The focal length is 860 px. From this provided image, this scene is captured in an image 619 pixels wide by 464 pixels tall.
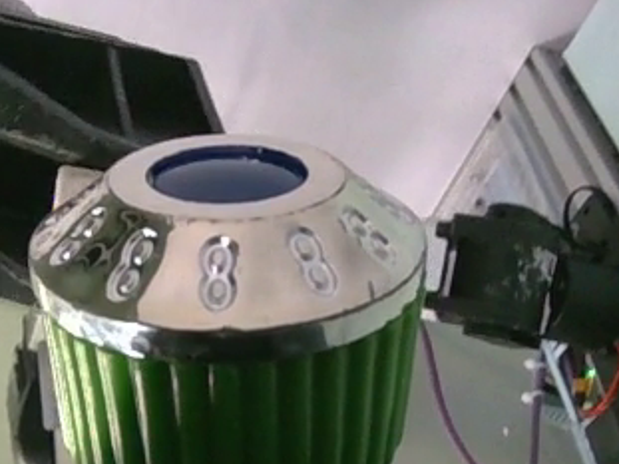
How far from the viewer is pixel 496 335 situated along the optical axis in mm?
595

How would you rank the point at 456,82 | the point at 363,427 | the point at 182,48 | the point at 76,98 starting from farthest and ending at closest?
the point at 456,82 → the point at 182,48 → the point at 76,98 → the point at 363,427

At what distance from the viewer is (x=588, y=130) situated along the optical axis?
73.2cm

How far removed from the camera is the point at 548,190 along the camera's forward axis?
0.761 meters

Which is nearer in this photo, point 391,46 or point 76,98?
point 76,98

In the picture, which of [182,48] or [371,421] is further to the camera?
[182,48]

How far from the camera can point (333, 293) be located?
0.069 meters

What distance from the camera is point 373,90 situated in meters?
0.862

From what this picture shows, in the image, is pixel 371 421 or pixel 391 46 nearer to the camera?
pixel 371 421

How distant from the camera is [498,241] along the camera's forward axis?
564 mm

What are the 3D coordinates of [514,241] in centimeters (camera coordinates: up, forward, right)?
(-0.8, 56.4, 13.0)

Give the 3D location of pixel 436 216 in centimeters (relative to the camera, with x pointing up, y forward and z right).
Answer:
(1.5, 94.9, 13.6)

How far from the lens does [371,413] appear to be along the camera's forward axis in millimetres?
77

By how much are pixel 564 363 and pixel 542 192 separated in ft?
0.546

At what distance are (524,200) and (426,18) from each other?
0.188 m

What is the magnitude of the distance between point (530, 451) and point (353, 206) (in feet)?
2.147

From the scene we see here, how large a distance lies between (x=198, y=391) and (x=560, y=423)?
636 millimetres

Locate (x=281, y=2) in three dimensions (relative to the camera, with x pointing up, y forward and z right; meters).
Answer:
(0.203, 0.793, -0.027)

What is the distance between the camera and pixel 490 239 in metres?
0.564

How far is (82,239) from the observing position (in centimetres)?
7.5

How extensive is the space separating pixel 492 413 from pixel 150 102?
23.12 inches

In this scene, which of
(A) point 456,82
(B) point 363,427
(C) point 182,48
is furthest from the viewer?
(A) point 456,82

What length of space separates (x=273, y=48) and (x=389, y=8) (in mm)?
110
